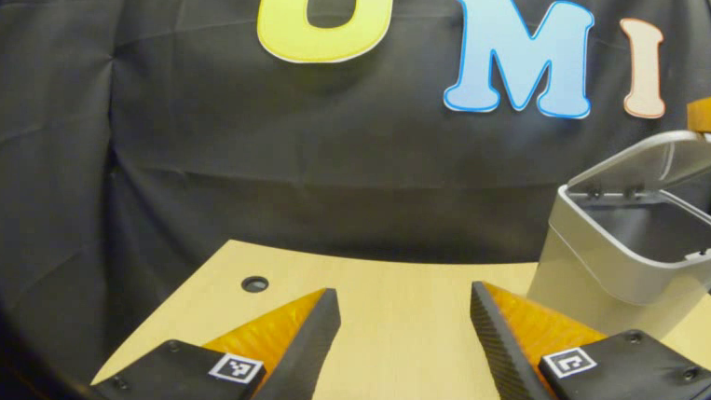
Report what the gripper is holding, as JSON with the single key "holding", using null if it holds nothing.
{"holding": null}

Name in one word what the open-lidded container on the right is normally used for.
Storage

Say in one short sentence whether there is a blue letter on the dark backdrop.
Yes, there is a blue letter on the backdrop.

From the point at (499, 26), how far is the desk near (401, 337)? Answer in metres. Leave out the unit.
0.697

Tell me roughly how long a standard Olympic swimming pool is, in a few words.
About 50 metres long

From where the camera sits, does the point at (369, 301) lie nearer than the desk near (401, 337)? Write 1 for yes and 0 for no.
0

